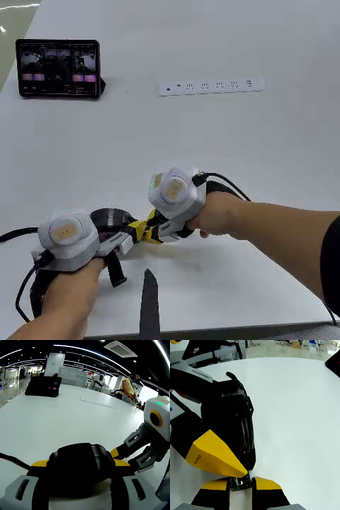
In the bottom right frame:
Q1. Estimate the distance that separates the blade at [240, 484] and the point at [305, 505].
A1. 8.7 centimeters.

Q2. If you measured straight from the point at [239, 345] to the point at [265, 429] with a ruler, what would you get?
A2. 81.8 centimeters.

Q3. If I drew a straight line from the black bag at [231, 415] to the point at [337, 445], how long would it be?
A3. 17.5 centimeters.

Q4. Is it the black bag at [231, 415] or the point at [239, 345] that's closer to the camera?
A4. The black bag at [231, 415].

